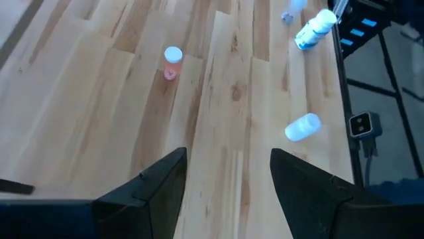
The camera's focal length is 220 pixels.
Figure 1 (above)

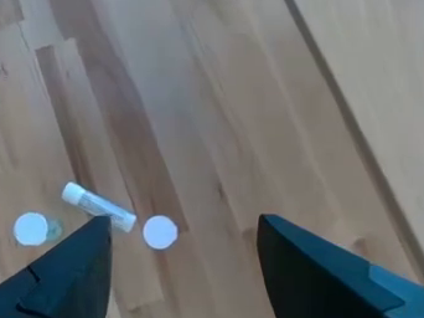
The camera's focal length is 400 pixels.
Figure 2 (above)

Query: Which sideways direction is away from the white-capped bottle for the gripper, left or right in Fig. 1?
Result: left
